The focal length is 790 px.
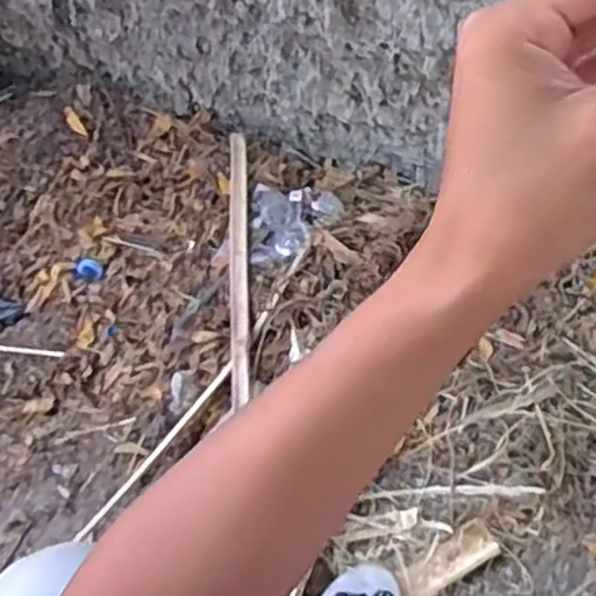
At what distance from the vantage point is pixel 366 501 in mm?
976

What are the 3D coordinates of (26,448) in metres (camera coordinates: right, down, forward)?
(-0.346, 0.189, 1.122)

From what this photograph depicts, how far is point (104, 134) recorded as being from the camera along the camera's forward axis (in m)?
1.324

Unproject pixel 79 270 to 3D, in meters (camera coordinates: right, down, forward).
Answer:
(-0.317, -0.046, 1.226)

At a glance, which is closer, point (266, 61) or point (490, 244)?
point (490, 244)

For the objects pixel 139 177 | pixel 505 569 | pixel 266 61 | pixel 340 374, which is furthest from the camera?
pixel 139 177

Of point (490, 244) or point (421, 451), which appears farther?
point (421, 451)

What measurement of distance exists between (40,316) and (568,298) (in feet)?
2.454

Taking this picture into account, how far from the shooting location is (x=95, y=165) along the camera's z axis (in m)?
1.304

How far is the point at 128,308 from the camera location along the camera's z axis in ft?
3.835

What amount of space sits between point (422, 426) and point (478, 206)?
757 millimetres

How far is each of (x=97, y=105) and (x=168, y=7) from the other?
24.7cm

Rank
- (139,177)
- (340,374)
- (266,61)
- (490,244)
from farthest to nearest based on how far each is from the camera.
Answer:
(139,177)
(266,61)
(340,374)
(490,244)

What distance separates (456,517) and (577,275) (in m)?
0.351

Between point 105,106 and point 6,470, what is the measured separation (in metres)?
0.578

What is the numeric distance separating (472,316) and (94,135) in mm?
1155

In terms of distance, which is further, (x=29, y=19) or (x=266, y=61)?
(x=29, y=19)

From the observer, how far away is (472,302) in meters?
0.262

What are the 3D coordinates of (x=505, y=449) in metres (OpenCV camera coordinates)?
(0.246, 0.178, 0.944)

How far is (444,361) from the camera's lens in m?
0.283

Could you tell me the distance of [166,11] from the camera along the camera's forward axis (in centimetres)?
116.8

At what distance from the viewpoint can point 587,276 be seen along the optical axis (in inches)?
40.35

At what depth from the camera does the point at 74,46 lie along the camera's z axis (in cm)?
132.0
